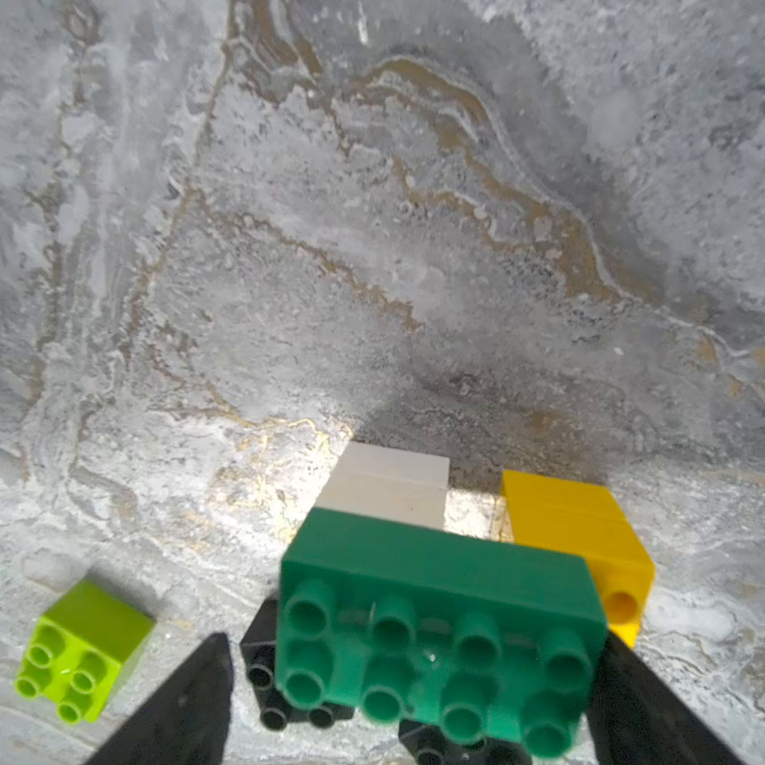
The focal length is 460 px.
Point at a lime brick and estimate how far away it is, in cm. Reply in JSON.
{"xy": [87, 642], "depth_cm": 15.3}
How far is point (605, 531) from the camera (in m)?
0.11
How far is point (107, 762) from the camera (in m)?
0.06
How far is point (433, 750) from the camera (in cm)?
14.2
